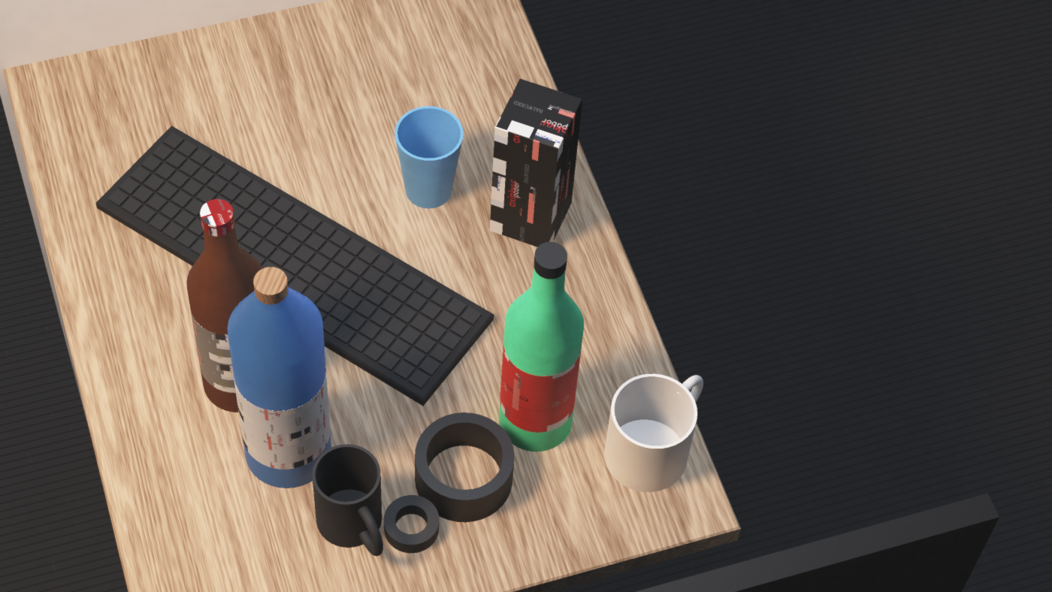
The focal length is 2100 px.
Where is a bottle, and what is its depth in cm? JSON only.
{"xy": [541, 357], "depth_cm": 198.9}
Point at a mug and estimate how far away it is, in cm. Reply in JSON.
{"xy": [349, 497], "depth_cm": 210.1}
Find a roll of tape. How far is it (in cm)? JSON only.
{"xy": [466, 436], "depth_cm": 212.7}
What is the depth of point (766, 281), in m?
3.335
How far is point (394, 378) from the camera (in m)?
2.168
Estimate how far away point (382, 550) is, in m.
2.025
